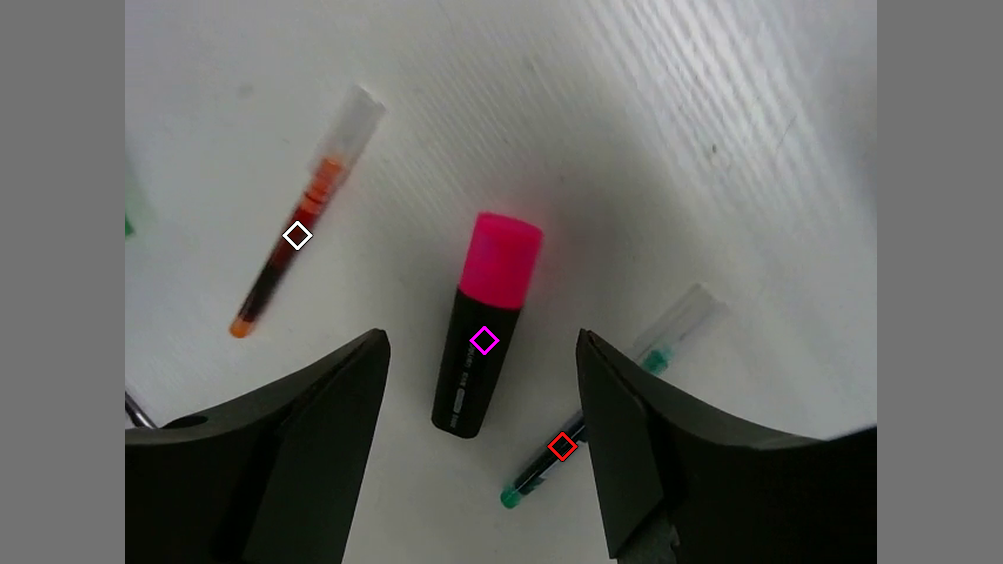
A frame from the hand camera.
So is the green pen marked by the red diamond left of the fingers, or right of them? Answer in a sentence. For alignment with the green pen marked by the red diamond, the direction of travel is right.
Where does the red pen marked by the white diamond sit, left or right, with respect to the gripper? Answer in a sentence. Relative to the end effector, the red pen marked by the white diamond falls on the left.
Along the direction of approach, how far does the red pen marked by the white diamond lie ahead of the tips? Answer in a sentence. The red pen marked by the white diamond lies ahead of the gripper tips, along the gripper axis, by 2.5 inches.
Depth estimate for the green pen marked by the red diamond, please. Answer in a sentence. Seen from the camera, the green pen marked by the red diamond lies at a depth of 8.2 inches.
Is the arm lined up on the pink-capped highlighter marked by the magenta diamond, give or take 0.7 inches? No
